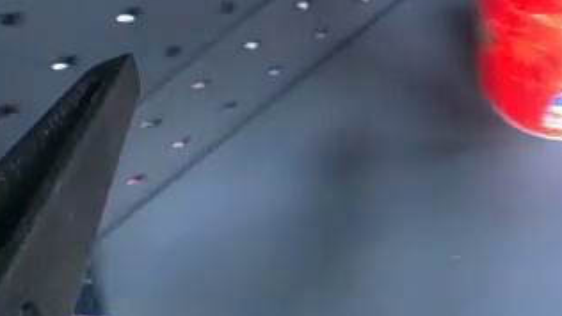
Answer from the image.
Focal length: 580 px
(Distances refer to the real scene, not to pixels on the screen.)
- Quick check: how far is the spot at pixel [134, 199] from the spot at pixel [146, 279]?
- ~3.5 centimetres
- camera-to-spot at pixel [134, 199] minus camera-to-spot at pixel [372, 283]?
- ~4.0 centimetres
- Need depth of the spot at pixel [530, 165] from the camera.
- ~21.7 centimetres
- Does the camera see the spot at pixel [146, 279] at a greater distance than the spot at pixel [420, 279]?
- yes
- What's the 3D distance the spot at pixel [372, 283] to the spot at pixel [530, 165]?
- ~7.5 centimetres
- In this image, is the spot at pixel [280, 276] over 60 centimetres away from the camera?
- no
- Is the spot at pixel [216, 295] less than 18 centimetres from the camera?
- no
